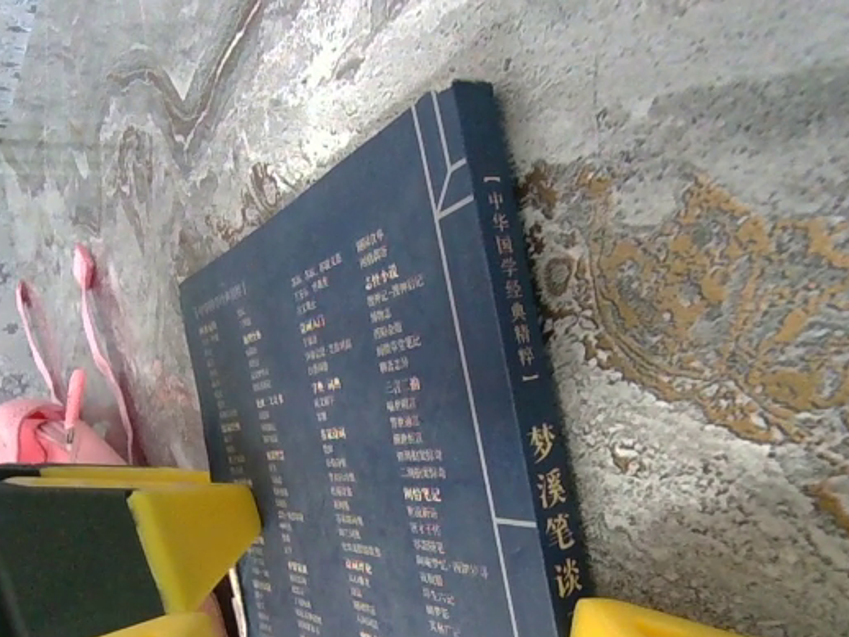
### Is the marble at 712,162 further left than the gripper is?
no

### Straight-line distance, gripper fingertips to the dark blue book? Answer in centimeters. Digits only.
4.9

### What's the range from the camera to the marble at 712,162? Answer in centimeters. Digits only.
7.4

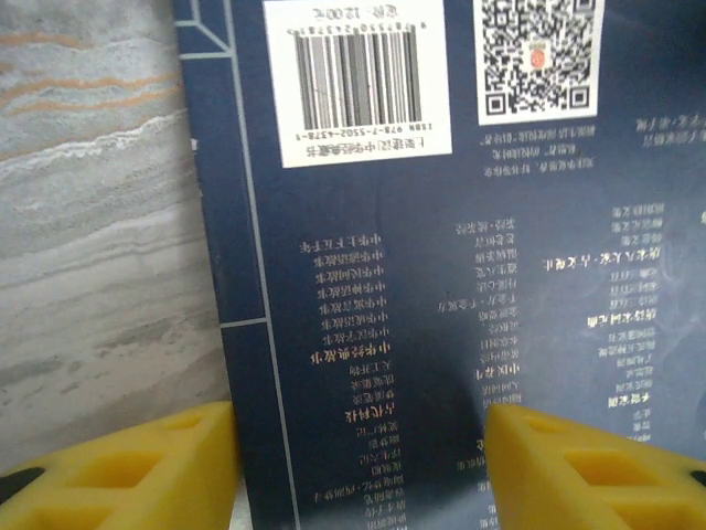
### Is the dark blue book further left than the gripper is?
no

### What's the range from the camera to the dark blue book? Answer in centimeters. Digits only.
8.6

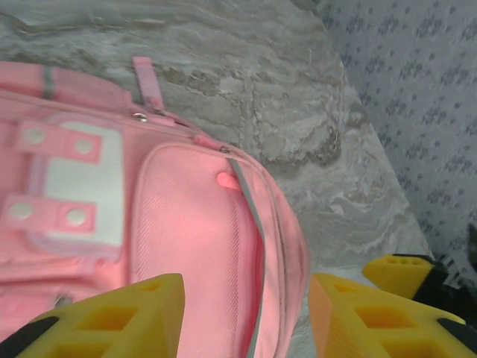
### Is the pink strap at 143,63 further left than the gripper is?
yes

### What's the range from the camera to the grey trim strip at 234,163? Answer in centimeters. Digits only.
30.2

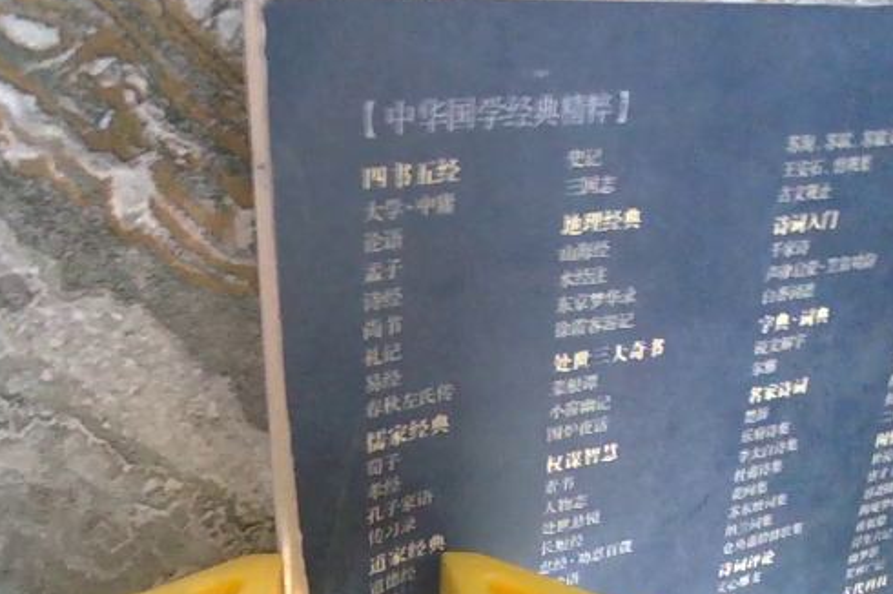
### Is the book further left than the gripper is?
no

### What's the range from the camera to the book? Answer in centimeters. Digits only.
8.5

